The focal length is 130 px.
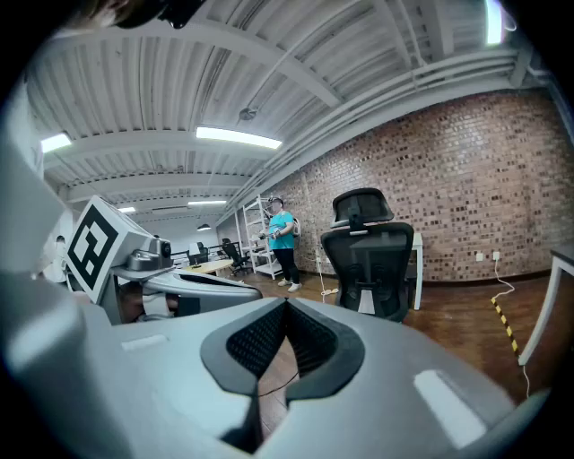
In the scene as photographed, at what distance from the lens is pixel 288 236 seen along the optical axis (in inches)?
92.05

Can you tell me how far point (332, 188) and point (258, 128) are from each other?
1.763 meters

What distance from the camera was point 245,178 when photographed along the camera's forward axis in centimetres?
411.6

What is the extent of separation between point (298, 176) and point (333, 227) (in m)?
2.446

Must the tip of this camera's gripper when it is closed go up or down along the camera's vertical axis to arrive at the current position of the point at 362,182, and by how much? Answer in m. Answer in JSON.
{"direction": "up", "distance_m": 0.785}

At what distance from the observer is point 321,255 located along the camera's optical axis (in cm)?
268.9

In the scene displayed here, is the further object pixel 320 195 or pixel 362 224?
pixel 320 195

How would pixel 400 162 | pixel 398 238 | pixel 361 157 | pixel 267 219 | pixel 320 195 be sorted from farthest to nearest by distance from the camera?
pixel 267 219 → pixel 320 195 → pixel 361 157 → pixel 400 162 → pixel 398 238

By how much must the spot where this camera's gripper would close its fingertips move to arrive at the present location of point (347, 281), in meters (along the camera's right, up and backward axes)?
(0.404, -0.301, -0.730)

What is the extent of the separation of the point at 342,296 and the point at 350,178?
1869 millimetres

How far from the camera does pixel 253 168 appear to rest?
12.280 ft

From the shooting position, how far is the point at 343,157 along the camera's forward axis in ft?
6.767

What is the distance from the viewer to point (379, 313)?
605 mm

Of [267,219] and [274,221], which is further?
[267,219]

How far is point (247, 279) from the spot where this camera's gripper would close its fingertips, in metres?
3.666

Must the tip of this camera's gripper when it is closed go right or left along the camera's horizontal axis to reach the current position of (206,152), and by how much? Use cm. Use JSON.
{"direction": "left", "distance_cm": 178.0}

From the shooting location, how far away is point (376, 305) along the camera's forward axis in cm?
64.2

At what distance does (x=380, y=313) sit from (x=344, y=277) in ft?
1.034

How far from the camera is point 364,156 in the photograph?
1788 millimetres

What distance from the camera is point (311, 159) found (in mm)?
2550

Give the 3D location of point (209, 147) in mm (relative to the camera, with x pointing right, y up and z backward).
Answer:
(-1464, 1519, -2070)

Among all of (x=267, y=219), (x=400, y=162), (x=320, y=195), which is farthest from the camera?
(x=267, y=219)

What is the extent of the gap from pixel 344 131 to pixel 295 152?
1010 mm

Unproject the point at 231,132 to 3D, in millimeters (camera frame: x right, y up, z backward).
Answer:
(-717, 1231, -1422)

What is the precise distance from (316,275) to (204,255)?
266.0 cm

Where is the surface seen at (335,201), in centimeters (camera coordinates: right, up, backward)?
(26.9, 16.0, -73.7)

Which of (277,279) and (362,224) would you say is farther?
(277,279)
